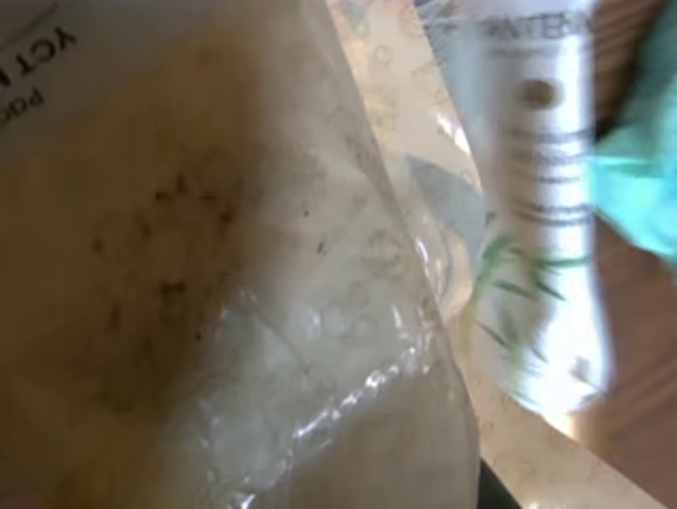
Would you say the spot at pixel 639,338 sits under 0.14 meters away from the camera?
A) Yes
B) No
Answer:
B
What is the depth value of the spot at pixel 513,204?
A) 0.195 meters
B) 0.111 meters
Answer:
A
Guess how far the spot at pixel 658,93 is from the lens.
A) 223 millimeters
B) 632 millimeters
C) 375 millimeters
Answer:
A
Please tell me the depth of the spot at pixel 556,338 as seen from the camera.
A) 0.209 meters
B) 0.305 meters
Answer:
A
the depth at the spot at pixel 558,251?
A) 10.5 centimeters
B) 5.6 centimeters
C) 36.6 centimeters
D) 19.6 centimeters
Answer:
D
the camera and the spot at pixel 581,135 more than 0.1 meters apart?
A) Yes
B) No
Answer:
A
